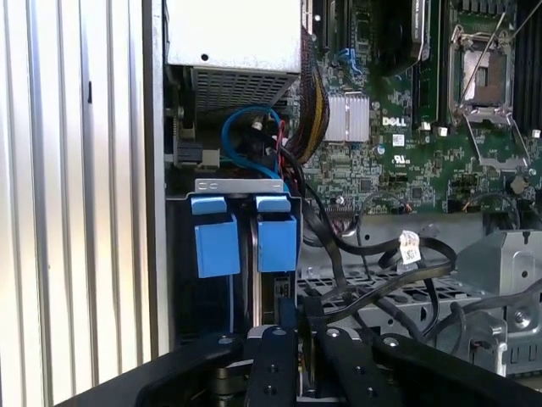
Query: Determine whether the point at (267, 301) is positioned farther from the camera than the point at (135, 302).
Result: no
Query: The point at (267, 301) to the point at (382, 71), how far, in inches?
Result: 9.3
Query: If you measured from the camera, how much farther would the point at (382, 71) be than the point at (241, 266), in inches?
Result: 4.8
